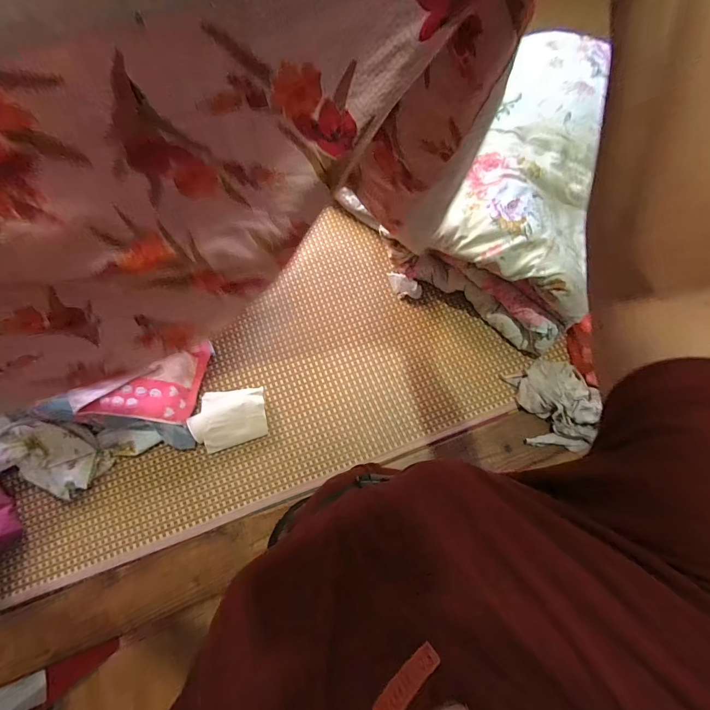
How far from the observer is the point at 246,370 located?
2.533 feet

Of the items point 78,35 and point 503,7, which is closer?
point 78,35

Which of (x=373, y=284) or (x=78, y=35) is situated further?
(x=373, y=284)

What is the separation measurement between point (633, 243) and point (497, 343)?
1.931 ft

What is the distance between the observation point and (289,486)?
0.694 meters

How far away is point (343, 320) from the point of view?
0.803m

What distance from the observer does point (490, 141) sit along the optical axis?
0.649m

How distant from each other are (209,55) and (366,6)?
0.402 feet

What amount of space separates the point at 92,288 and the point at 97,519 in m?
0.519

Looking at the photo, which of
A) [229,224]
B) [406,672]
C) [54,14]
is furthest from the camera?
[229,224]

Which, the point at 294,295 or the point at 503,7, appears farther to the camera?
the point at 294,295

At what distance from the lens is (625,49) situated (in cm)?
20.4

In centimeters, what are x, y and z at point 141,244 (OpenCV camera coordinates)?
(-22.6, -11.7, 36.5)

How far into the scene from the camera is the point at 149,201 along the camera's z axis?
344 millimetres

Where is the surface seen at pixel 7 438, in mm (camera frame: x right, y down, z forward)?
(-669, 161, 664)

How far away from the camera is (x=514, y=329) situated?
2.479 ft

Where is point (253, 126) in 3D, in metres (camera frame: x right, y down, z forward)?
(-0.092, -0.207, 0.312)

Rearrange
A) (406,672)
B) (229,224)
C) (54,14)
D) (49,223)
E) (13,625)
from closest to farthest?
(406,672)
(54,14)
(49,223)
(229,224)
(13,625)

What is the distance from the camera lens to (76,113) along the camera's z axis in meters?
0.257

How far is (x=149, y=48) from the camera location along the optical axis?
0.817 feet

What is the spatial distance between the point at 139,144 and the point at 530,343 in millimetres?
733

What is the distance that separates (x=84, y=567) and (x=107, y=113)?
76.4 cm

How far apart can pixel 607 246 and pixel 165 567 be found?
2.635 feet
